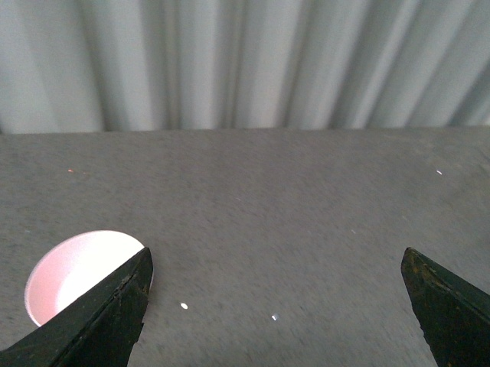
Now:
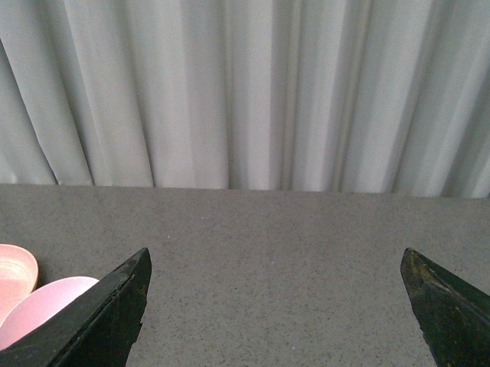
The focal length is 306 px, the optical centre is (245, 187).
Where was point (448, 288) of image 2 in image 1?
on the gripper
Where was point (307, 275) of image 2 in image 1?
[198, 226]
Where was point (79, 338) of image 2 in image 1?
on the gripper
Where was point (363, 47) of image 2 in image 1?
out of view
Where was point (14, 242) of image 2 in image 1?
out of view
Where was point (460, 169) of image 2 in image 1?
[343, 101]
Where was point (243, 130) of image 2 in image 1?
[112, 58]
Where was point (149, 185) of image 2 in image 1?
out of view
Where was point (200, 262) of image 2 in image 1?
[72, 227]
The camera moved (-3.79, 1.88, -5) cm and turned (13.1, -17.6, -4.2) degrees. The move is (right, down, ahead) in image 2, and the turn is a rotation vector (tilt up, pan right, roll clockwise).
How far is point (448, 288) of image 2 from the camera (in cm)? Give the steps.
Match in image 1: it moves with the camera, so can't triangulate
Depth by eye: about 7.8 cm
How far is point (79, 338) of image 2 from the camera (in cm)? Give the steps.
Match in image 1: it moves with the camera, so can't triangulate
Depth by eye: about 6.4 cm
